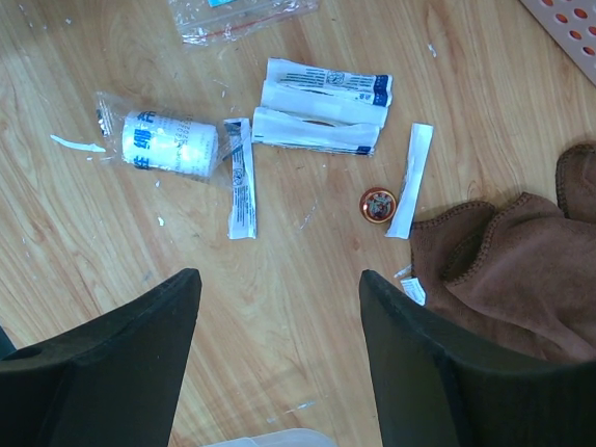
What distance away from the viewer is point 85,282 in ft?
0.94

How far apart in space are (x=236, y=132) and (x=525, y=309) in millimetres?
244

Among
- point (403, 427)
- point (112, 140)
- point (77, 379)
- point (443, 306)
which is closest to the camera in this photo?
point (77, 379)

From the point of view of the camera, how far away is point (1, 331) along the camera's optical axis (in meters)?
0.29

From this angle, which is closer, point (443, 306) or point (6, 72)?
point (6, 72)

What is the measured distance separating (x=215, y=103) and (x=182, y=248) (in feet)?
0.34

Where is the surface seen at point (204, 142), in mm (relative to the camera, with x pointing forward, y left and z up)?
(240, 56, 48)

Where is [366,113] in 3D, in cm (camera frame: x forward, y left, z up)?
(26.7, -4.5, 7.2)

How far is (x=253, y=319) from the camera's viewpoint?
0.31 m

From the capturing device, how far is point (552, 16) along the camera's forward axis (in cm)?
25.6

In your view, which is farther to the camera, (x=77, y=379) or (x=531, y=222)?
(x=531, y=222)

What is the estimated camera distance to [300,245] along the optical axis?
29.8cm

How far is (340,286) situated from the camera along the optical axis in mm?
310

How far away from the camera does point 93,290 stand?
0.29m

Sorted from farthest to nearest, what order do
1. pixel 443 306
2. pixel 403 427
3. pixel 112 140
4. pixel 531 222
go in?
pixel 443 306
pixel 531 222
pixel 112 140
pixel 403 427

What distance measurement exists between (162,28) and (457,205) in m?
0.24

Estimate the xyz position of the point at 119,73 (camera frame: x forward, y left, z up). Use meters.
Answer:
(0.252, 0.112, 0.094)

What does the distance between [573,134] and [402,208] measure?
141 millimetres

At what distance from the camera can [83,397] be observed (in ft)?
0.23

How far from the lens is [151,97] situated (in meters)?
0.26

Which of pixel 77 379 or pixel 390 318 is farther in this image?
pixel 390 318

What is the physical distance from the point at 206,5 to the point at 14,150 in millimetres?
154

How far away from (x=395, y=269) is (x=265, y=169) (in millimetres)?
126
